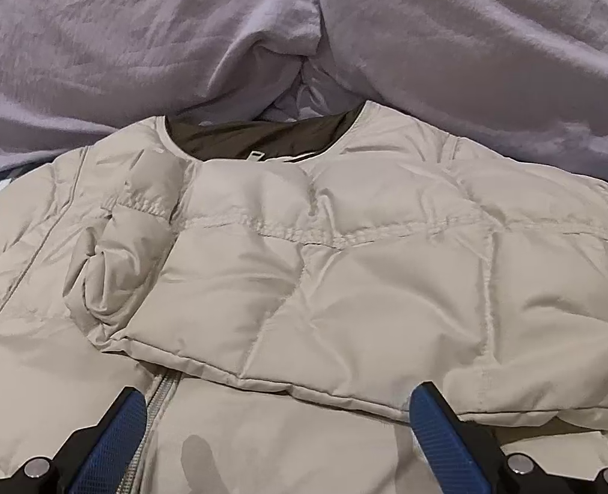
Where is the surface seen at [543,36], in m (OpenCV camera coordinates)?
(0.206, -0.187, 0.230)

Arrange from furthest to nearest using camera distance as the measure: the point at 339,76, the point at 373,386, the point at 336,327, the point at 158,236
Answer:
1. the point at 339,76
2. the point at 158,236
3. the point at 336,327
4. the point at 373,386

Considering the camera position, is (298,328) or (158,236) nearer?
(298,328)

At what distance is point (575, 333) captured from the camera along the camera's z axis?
0.112m

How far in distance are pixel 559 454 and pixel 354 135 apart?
266 millimetres

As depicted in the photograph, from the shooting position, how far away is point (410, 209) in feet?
0.622

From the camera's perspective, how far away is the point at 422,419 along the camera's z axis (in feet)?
0.319

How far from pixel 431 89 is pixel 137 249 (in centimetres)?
27.2

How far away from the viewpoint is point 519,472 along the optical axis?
62 millimetres

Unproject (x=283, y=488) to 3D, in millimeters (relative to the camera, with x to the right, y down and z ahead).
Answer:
(-5, 75, 97)

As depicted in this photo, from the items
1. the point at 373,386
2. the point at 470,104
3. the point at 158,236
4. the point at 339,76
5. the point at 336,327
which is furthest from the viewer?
the point at 339,76

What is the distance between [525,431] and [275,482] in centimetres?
10.0

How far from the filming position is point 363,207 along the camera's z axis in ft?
0.661

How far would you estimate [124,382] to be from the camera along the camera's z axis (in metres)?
0.138

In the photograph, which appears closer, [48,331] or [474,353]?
[474,353]

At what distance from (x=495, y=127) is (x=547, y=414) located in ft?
0.899

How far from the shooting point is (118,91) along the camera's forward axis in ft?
1.087

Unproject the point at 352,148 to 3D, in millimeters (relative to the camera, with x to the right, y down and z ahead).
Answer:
(40, -80, 290)

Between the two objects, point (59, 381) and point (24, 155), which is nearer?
point (59, 381)

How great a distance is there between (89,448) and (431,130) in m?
0.312

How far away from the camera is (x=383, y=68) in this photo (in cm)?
30.3

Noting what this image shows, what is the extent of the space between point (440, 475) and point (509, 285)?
8.6cm

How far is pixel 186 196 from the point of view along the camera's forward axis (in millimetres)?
229
